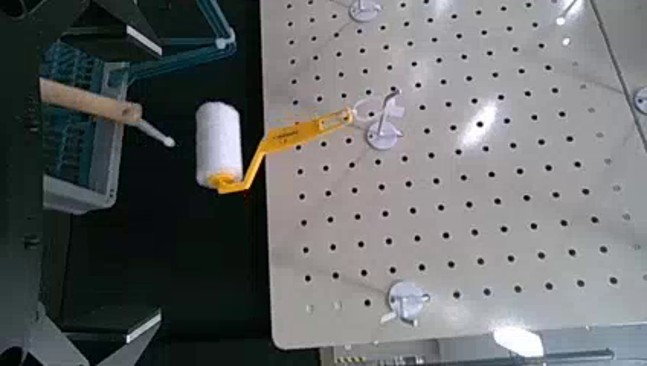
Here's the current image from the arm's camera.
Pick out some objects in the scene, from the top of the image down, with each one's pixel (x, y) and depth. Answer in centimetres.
- blue plastic basket: [67, 134], 29.7 cm
- white hook: [382, 134], 36.4 cm
- white pegboard: [511, 192], 33.7 cm
- white hook: [406, 301], 32.0 cm

